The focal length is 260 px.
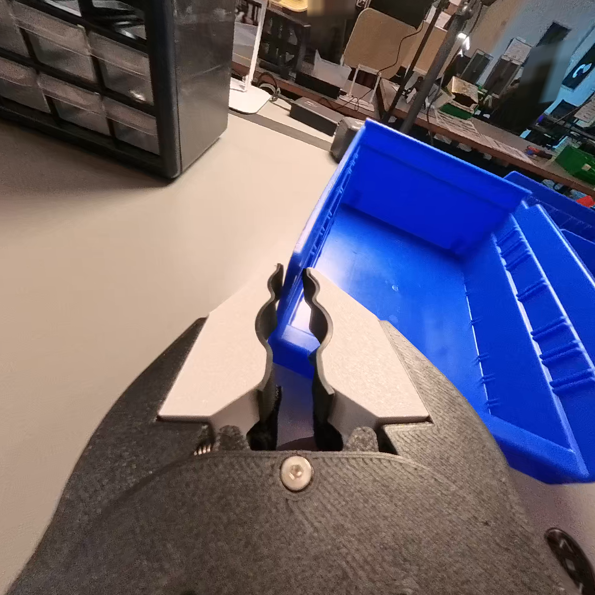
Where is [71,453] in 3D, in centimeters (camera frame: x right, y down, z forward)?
(-11.6, 8.0, 13.5)

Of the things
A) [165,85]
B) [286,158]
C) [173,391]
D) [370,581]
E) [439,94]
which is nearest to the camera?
[370,581]

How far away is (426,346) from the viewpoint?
0.243 metres

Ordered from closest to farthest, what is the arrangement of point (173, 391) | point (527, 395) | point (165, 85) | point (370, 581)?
point (370, 581), point (173, 391), point (527, 395), point (165, 85)

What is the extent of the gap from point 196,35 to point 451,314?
366mm

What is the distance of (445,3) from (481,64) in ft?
8.067

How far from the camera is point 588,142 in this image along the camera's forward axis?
379.4 cm

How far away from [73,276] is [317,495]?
229 millimetres

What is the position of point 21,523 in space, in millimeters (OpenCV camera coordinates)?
(-121, 100, 116)

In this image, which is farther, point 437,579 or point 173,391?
point 173,391

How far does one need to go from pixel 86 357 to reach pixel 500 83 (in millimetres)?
4206

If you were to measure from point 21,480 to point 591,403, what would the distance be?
31.5cm

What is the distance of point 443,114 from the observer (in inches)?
66.31

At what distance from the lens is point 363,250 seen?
31.1 centimetres

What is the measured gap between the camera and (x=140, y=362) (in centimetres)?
17.0

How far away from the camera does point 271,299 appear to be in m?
0.106

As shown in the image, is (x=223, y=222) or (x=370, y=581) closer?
(x=370, y=581)

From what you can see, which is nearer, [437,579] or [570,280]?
[437,579]

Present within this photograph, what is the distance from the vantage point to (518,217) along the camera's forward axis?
300 mm

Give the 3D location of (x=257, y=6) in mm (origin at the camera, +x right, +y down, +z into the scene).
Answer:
(-319, -2326, 2044)

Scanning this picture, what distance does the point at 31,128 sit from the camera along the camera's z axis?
275 mm

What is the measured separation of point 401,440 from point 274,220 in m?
0.276

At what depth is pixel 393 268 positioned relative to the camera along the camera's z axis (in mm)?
306
